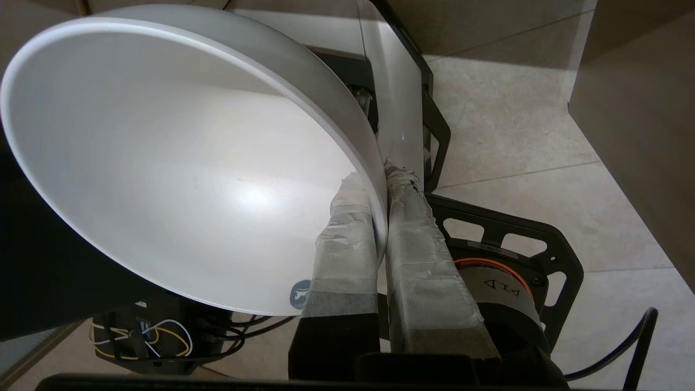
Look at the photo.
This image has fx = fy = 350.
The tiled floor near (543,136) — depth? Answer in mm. approx. 841 millimetres
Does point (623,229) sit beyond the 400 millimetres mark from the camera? yep
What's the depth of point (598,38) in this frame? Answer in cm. approx. 61.3 centimetres
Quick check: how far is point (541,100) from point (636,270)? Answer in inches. approx. 22.1 inches
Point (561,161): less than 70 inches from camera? yep
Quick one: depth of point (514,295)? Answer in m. approx. 0.262 metres
